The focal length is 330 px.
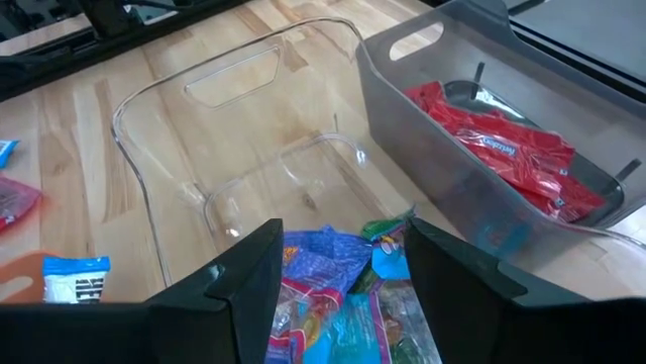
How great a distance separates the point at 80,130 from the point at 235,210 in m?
0.23

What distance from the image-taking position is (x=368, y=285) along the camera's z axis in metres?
0.19

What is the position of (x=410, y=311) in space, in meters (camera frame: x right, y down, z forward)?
(0.048, 0.071, 0.178)

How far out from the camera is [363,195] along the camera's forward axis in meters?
0.27

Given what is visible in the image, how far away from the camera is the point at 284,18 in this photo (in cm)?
45.1

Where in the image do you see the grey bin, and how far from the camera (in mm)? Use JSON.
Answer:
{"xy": [474, 192], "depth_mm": 189}

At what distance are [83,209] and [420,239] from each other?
1.046ft

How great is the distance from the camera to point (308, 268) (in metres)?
0.20

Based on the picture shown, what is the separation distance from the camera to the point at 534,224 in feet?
0.51

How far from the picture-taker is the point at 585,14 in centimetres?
37.3

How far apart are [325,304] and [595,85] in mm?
283

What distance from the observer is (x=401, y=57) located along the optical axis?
11.00 inches

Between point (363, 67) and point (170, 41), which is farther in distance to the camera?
point (170, 41)

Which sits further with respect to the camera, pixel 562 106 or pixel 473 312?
pixel 562 106

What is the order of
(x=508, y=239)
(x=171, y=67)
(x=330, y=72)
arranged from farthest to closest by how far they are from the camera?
1. (x=171, y=67)
2. (x=330, y=72)
3. (x=508, y=239)

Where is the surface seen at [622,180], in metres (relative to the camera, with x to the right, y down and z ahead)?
(0.217, 0.000, 0.234)

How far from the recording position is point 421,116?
198 millimetres
